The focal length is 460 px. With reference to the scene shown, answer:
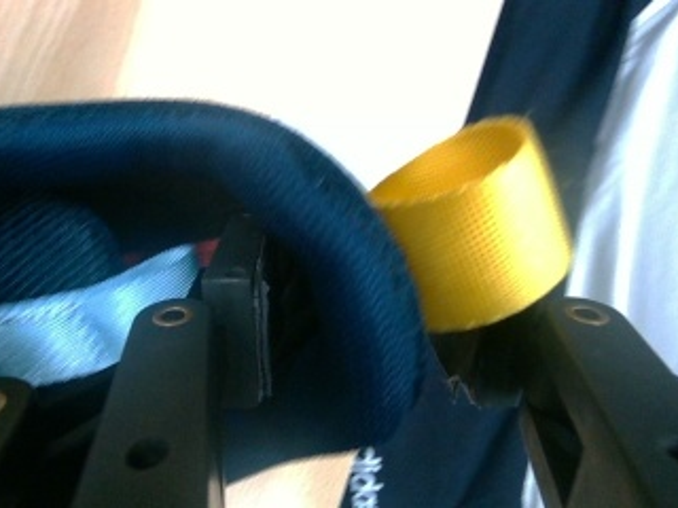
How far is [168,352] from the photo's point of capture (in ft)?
0.22

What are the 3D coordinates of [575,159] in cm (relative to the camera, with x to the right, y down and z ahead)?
(11.6, -4.7, 23.1)

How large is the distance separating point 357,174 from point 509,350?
0.09 metres

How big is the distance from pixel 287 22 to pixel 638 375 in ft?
0.47

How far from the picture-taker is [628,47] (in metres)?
0.23

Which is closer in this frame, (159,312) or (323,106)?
(159,312)

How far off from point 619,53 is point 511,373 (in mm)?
219

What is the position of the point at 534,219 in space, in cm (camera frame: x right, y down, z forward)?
(3.4, -0.6, 8.0)

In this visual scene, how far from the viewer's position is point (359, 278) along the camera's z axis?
0.260 ft

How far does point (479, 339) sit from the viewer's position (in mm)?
89

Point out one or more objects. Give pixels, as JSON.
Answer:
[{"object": "navy padded collar", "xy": [189, 159]}]

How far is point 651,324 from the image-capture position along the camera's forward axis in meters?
0.21

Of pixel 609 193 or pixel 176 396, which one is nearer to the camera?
pixel 176 396

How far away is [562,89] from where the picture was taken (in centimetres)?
22.8

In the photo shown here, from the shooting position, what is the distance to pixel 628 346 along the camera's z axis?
0.07m

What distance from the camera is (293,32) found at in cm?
15.5

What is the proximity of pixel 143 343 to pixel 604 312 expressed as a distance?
0.242 ft
